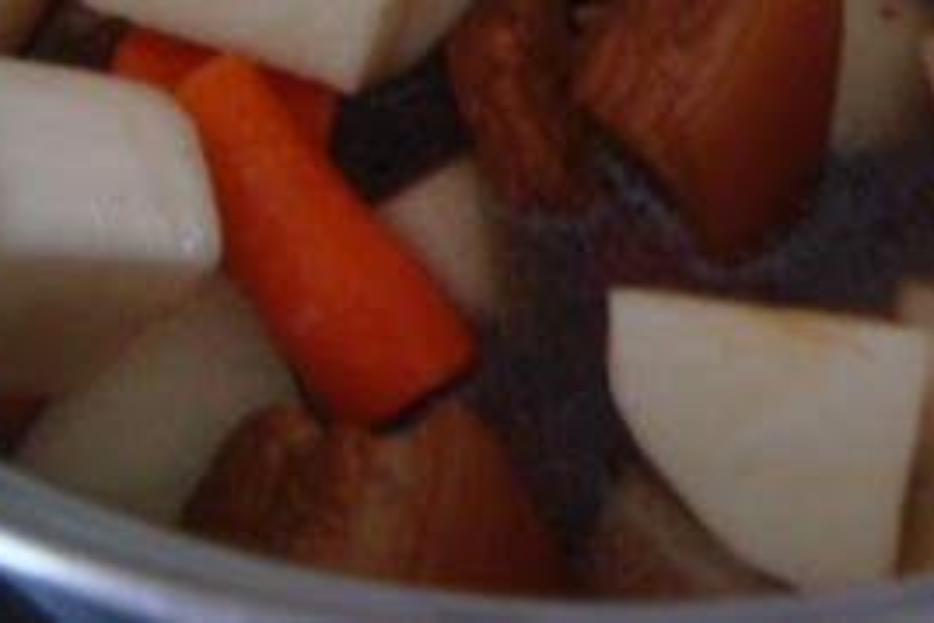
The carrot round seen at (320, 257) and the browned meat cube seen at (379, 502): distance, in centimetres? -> About 3.8 cm.
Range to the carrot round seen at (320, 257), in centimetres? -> About 39.1 cm.
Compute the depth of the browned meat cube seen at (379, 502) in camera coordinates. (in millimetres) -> About 362 mm.
